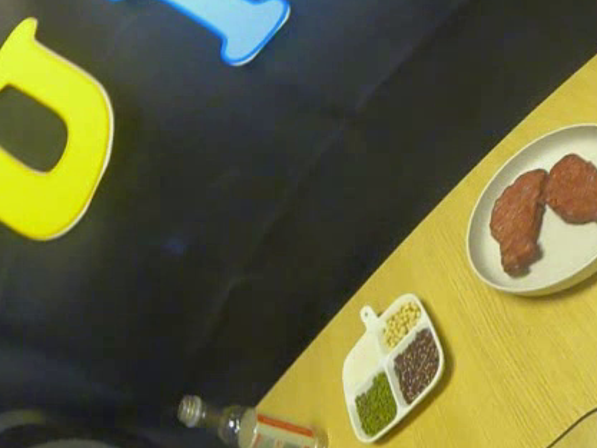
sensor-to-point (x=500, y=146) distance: 55 centimetres
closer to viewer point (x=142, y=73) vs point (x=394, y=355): point (x=394, y=355)
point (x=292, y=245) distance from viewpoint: 69 centimetres
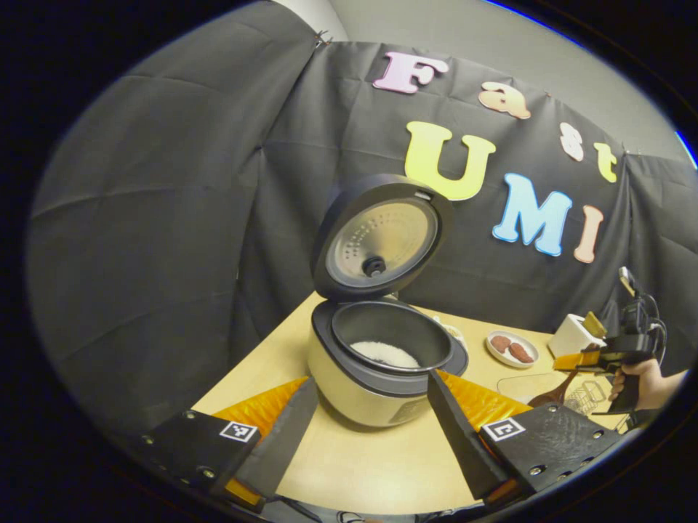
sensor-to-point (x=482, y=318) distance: 91 centimetres
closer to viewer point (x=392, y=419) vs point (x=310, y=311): point (x=392, y=419)
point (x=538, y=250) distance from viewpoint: 78 centimetres
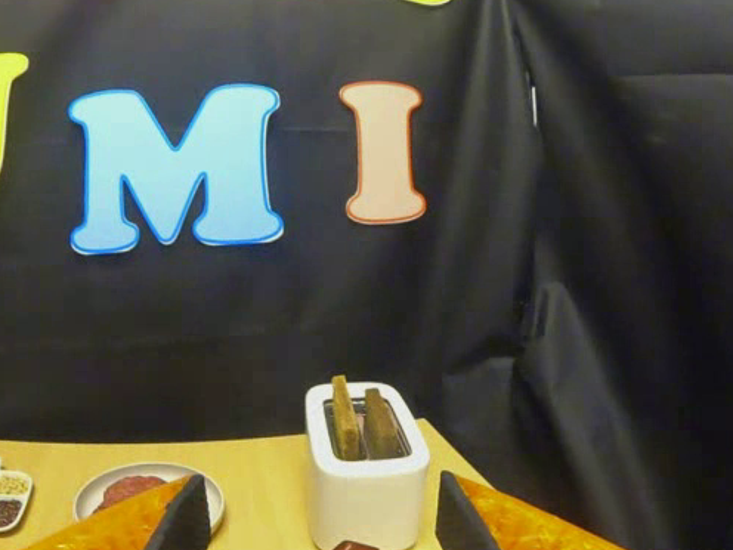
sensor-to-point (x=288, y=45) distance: 78 centimetres
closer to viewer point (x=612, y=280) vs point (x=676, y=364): point (x=676, y=364)
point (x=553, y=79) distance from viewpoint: 91 centimetres
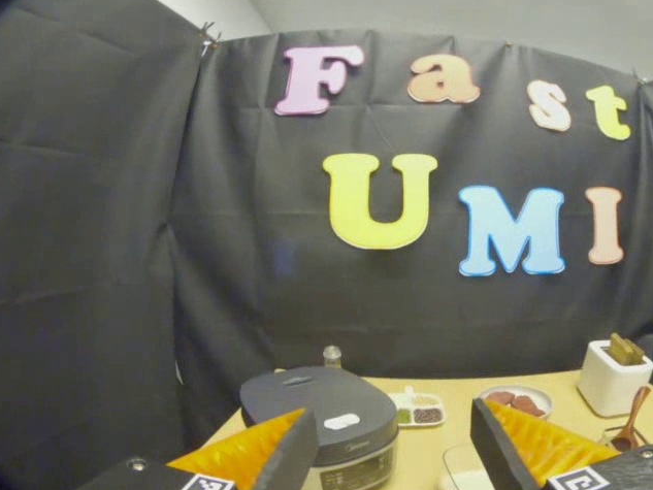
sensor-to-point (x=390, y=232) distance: 105 centimetres
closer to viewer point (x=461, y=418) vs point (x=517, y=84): point (x=461, y=418)
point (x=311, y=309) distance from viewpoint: 110 centimetres
